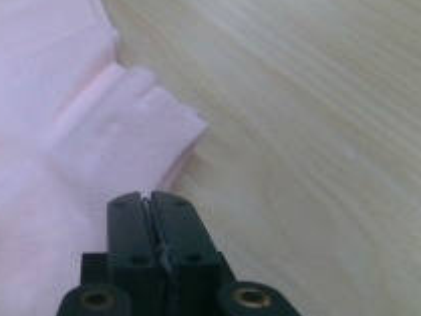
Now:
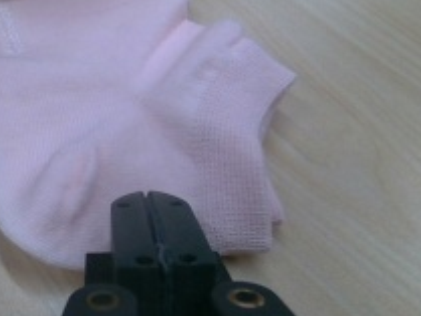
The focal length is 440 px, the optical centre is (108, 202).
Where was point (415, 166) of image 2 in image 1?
[305, 184]
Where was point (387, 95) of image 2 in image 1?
[286, 112]
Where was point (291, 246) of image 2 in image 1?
hidden
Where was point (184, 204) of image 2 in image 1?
moved
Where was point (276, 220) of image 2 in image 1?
hidden
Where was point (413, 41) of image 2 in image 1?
[320, 52]
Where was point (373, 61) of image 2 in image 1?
[277, 76]
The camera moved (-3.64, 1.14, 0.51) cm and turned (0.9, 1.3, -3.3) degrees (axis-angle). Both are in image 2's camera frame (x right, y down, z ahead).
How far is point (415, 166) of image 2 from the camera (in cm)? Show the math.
Match in image 1: (305, 184)
Lens distortion: too large to triangulate
Estimated depth ~ 13.7 cm
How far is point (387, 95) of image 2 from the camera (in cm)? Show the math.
Match in image 1: (286, 112)
Lens distortion: small
Corrected for the turn = (286, 112) rotated by (-0.9, -1.3, 3.3) degrees = (279, 130)
Disparity in x = 279 - 387 = -108 px
Pixels from centre = 279 - 108 = 171 px
Depth = (focal length * move right - pixels from centre * move ahead) / disparity = (440 * (-3.64) - 171 * 0.51) / (-108) = (-1601.6 - 87.21) / (-108) = -1688.81 / (-108) = 15.6 cm
